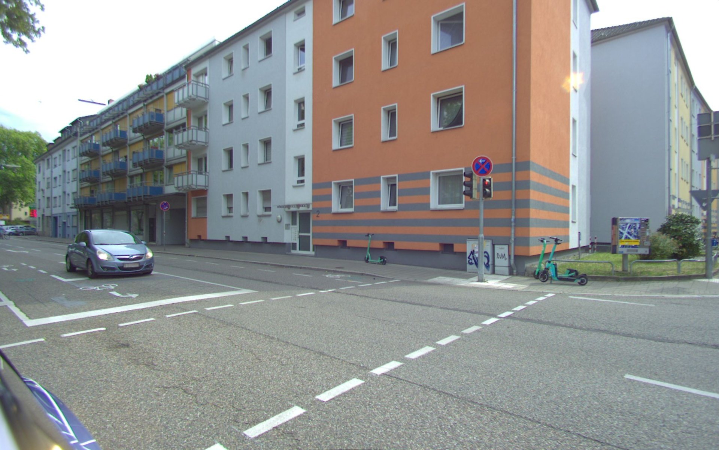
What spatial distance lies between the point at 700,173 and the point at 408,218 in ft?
105

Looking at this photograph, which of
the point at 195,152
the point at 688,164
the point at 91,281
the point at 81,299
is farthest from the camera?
the point at 688,164

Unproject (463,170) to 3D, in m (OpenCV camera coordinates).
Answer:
(3.80, -1.79, 12.97)

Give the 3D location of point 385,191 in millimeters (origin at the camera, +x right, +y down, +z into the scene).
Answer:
(1265, -1271, 15113)

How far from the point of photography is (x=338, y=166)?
1648 cm

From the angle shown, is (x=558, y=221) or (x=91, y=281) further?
(x=558, y=221)

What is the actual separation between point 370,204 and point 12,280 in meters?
11.9

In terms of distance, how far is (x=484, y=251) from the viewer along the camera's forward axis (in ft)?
39.5

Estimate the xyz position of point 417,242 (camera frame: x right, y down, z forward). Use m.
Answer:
(2.33, 0.66, 13.78)

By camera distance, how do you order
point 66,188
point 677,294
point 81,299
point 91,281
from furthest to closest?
point 66,188 → point 91,281 → point 677,294 → point 81,299

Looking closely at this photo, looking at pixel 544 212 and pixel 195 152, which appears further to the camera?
pixel 195 152

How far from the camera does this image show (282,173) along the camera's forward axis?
19.1m

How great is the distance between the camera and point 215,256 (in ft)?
66.8

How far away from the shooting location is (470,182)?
1081 centimetres

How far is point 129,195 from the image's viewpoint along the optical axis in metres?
30.1

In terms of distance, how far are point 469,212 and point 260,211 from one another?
40.0 ft

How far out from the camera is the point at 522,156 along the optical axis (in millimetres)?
11412

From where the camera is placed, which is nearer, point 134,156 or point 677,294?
point 677,294

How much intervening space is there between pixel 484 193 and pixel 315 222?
8.00m

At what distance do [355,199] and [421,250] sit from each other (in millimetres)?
3723

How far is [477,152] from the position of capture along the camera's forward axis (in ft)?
40.5

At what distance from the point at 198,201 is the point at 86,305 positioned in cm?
1932

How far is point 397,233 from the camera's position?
14390mm
